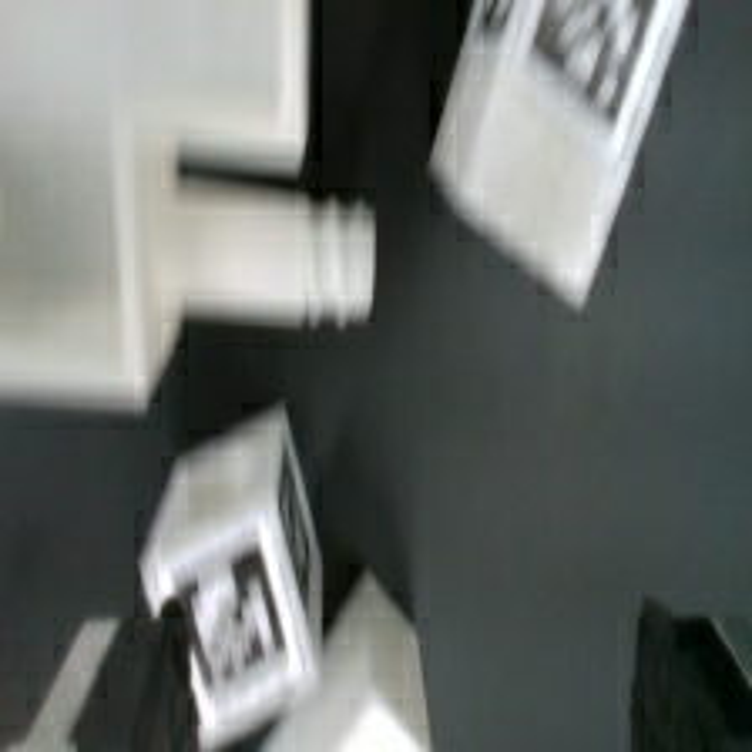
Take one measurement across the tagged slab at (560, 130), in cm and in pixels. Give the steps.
Physical size ≈ 4.0 cm
Endpoints: (451, 94), (635, 156)
Apparent size = √((635 − 451)² + (156 − 94)²) = 194 px
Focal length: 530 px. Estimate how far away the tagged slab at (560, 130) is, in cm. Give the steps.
Distance from the camera = focal length × physical size ÷ apparent size = 530 × 4.0 ÷ 194 = 10.9 cm
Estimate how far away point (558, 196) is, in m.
0.11
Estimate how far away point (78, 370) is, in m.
0.10
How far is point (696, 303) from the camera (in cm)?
14.7
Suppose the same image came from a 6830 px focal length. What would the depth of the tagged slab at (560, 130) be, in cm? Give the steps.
Distance from the camera = focal length × physical size ÷ apparent size = 6830 × 4.0 ÷ 194 = 140.8 cm
